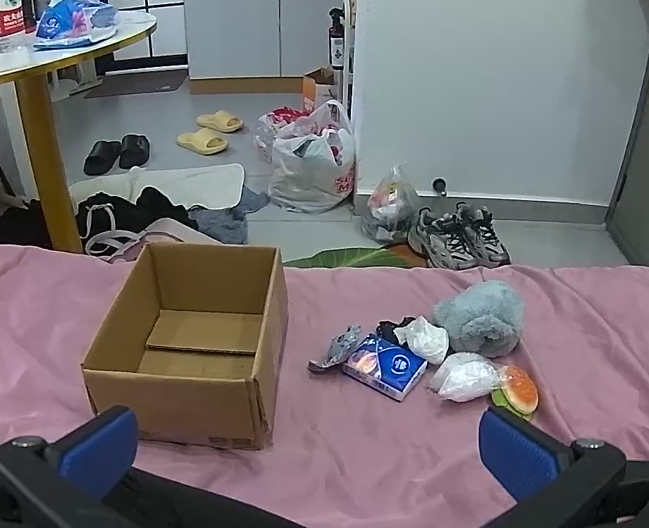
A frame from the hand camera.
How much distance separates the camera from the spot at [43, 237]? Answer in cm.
roughly 125.3cm
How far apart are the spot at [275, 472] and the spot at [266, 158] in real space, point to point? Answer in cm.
roughly 158.2cm
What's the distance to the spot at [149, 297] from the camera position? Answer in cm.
roughly 56.0cm
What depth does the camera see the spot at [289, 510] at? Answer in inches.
roughly 15.5in
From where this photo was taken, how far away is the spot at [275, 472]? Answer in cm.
roughly 42.6cm
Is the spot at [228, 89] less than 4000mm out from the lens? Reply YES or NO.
YES
